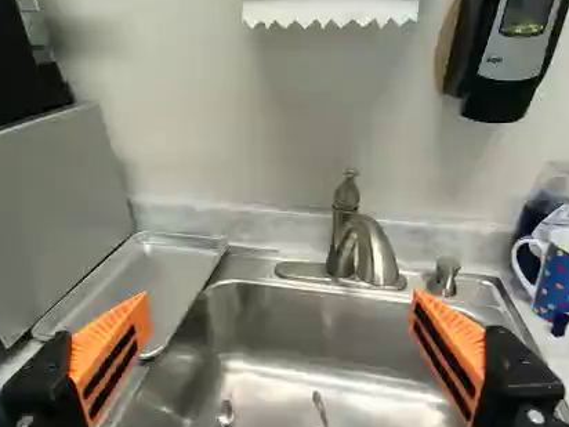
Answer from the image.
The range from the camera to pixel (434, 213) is 0.684 metres.
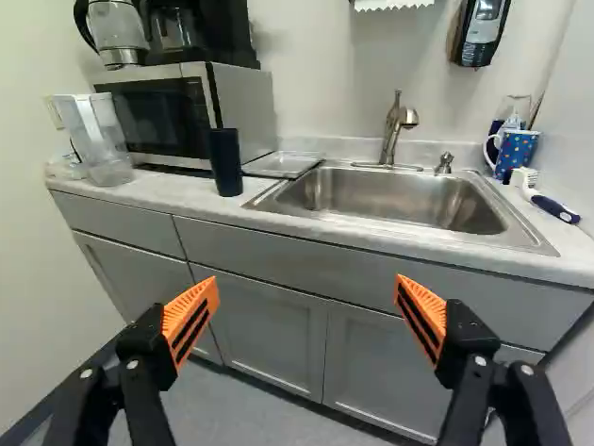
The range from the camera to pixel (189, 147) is 0.751 metres.
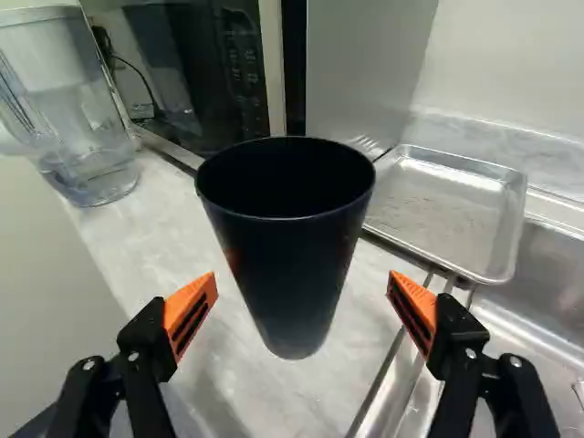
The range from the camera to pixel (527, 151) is 0.390 metres.
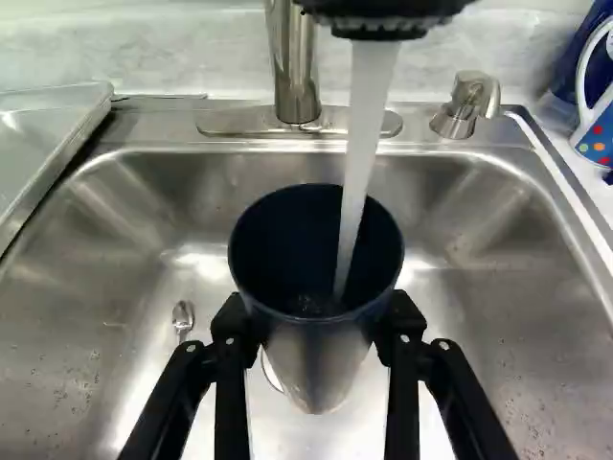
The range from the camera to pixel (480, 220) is 0.299 metres.
